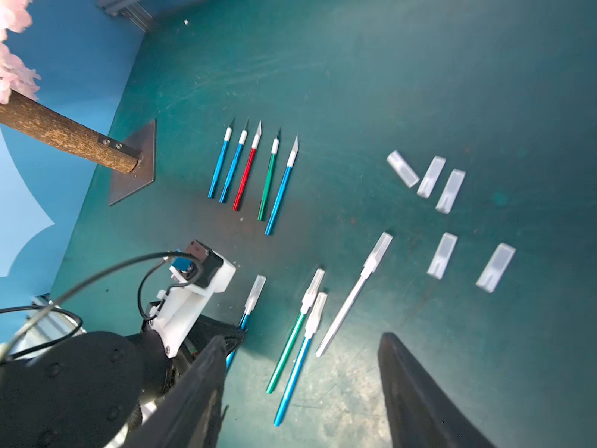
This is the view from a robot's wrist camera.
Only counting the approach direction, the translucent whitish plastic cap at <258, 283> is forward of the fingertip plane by 19.3 centimetres.
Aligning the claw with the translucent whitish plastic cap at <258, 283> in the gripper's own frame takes 5.3 centimetres to the left and 14.0 centimetres down.
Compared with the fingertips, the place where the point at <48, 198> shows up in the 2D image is higher.
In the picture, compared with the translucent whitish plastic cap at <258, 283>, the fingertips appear lower.
